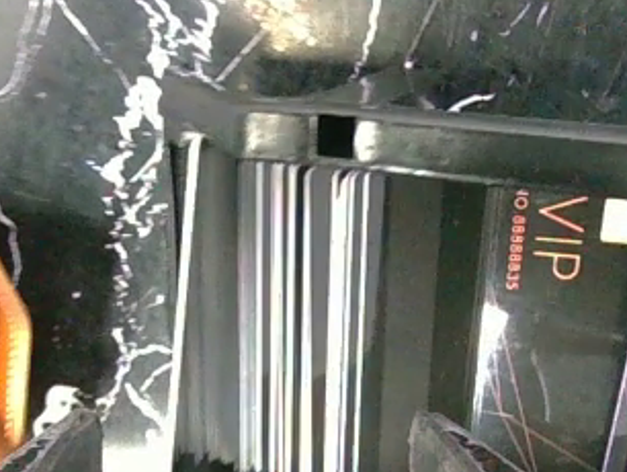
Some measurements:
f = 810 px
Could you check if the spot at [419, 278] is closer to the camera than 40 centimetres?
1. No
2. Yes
2
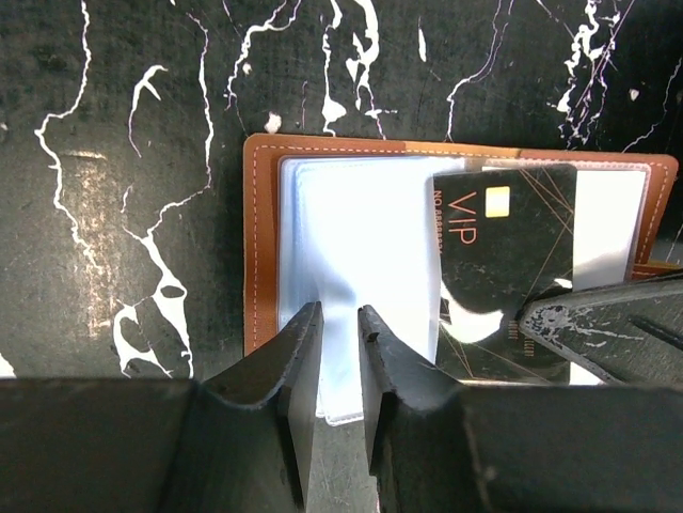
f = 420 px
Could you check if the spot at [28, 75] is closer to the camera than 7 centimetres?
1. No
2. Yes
1
